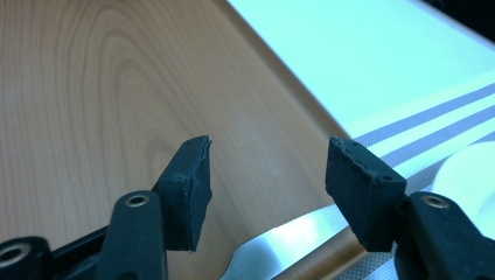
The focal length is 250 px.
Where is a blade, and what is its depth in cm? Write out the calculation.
Pixel: (265, 256)
Opposite edges: (272, 229), (291, 263)
Apparent span = √((291 − 272)² + (263 − 229)²) = 39 px
True span ≈ 1.9 cm
Depth = focal length × true span / apparent span = 250 × 1.9 / 39 = 12.2 cm
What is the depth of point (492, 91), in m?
0.28
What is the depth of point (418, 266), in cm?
6.2
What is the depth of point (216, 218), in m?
0.14
